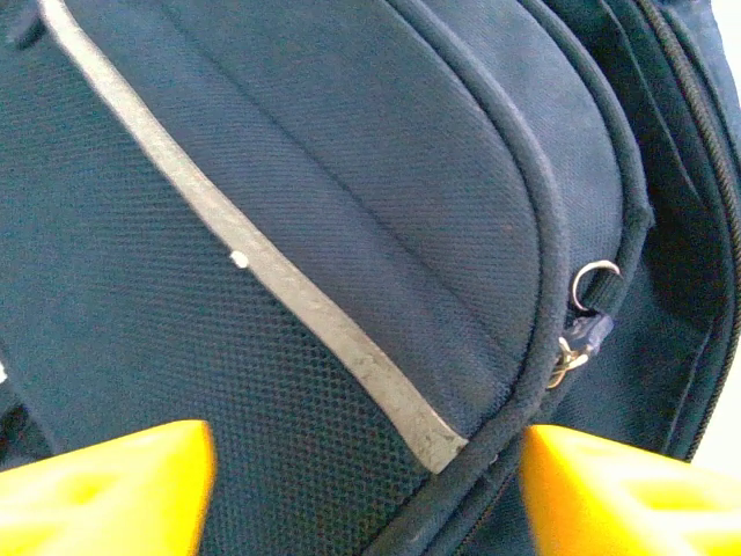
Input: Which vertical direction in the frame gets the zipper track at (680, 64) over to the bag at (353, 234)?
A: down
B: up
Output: A
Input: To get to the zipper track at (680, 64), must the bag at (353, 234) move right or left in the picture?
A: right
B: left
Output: A
